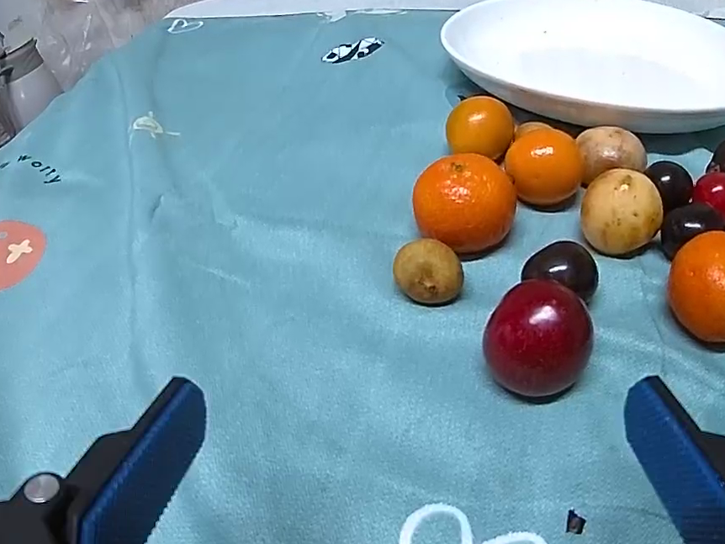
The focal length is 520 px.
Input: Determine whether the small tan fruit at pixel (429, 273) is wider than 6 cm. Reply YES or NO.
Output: NO
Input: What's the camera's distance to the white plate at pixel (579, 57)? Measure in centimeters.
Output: 38.7 cm
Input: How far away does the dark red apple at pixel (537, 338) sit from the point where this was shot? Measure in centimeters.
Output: 15.9 cm
